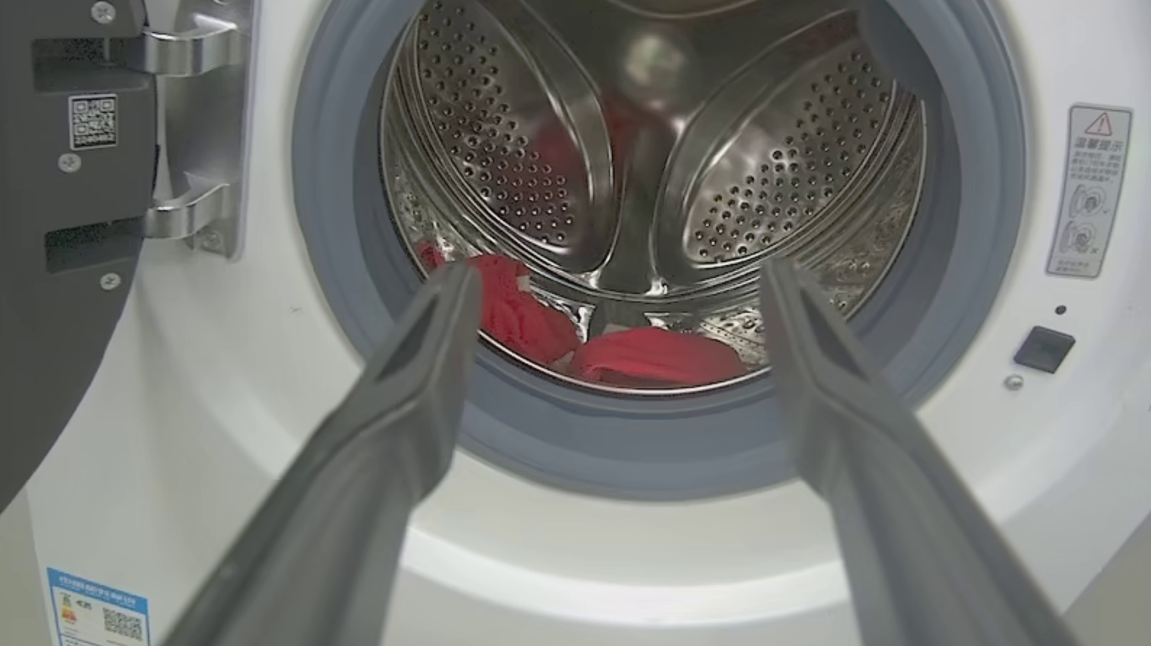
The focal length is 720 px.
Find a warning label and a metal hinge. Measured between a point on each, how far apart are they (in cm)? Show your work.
Warning label: at (1087, 189), depth: about 31.6 cm
Metal hinge: at (212, 106), depth: about 31.7 cm
Gap in the image plane: about 39.2 cm
Depth gap = 31.7 - 31.6 = 0.1 cm
Total distance = sqrt(gap in the image plane^2 + depth gap^2) = sqrt(39.2^2 + 0.1^2) = 39.2 cm
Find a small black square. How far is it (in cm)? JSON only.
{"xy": [1041, 351], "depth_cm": 35.2}
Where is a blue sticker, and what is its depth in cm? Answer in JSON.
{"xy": [94, 622], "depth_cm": 45.9}
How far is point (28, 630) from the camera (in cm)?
52.8
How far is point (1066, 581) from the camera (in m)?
0.393
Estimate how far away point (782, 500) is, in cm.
40.6
